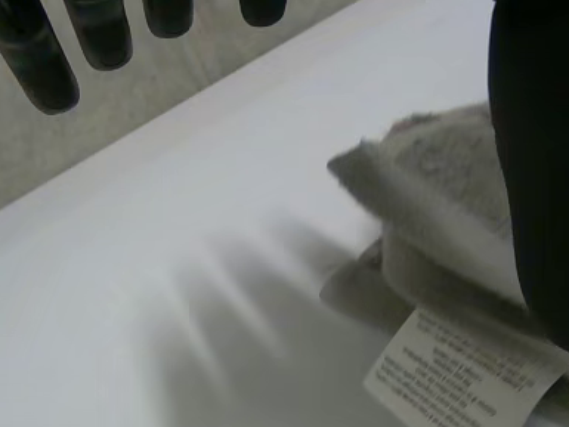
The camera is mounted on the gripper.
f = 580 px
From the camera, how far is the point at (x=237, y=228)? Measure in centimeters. ~39 cm
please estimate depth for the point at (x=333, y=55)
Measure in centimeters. ~57 cm
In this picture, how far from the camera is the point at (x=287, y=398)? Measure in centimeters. ~26 cm
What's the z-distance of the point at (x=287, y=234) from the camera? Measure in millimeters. ~356 mm
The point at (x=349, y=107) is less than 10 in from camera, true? nope
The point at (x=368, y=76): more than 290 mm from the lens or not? yep
